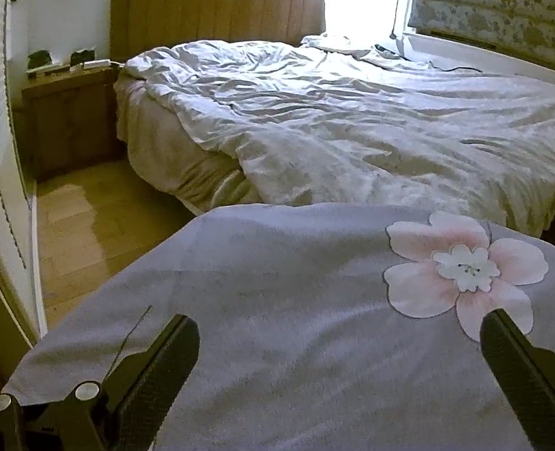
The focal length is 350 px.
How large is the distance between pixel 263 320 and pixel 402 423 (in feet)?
0.362

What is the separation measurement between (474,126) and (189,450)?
1219mm

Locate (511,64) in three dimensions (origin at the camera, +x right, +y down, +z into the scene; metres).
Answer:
(1.214, -0.877, 1.438)

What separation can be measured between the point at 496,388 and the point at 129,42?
2.251 meters

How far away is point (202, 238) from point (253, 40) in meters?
2.337

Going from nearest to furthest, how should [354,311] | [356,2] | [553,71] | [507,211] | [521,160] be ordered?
[354,311]
[507,211]
[521,160]
[553,71]
[356,2]

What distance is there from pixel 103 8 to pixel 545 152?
91.58 inches

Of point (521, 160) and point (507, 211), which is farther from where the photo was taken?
point (521, 160)

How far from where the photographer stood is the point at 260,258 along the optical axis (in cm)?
27.6

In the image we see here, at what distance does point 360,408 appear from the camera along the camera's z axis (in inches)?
6.96

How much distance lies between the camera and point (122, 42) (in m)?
1.773

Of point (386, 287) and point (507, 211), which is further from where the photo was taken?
point (507, 211)

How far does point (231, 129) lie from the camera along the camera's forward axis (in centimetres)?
83.1

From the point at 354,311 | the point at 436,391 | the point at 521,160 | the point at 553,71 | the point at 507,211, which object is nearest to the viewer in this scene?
the point at 436,391

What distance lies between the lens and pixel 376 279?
264 millimetres

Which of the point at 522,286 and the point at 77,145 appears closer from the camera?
the point at 522,286

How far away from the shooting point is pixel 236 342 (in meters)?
0.213

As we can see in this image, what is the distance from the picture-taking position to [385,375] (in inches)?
7.66

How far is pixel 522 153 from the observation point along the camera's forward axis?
78.4 cm

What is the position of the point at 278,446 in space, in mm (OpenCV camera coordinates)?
(-4, 114, 159)

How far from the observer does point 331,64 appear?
1.974 metres

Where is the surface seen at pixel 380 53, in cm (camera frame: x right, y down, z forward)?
(62.6, -110.9, 199.8)

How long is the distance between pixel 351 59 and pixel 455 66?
0.665 metres
